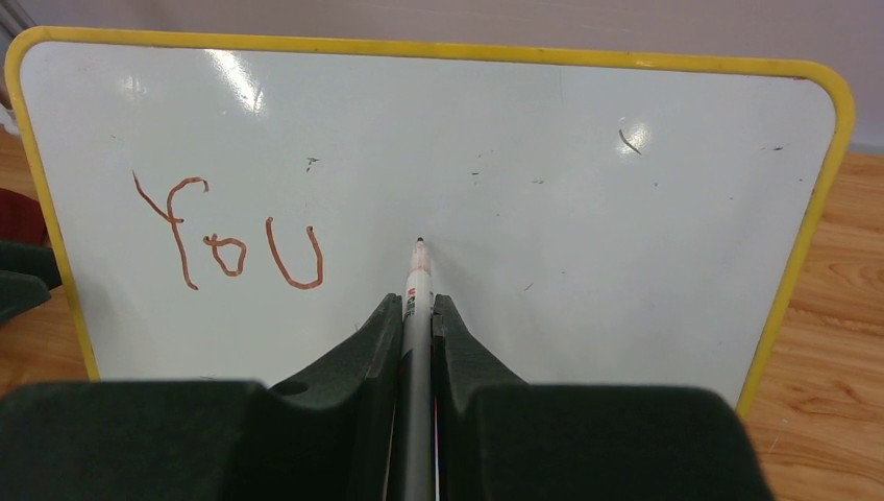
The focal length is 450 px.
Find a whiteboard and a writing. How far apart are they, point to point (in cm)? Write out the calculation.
Whiteboard: pixel (599, 188), depth ≈ 18.6 cm
Writing: pixel (216, 242), depth ≈ 21.3 cm
Difference in the image plane ≈ 17.5 cm
Depth difference = 21.3 − 18.6 = 2.7 cm
Straight-line distance = √(difference in the image plane² + depth difference²) = √(17.5² + 2.7²) = 17.7 cm
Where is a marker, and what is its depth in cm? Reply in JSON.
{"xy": [407, 467], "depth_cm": 8.9}
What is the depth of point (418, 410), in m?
0.100
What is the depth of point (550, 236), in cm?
19.5
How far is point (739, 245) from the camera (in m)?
0.188
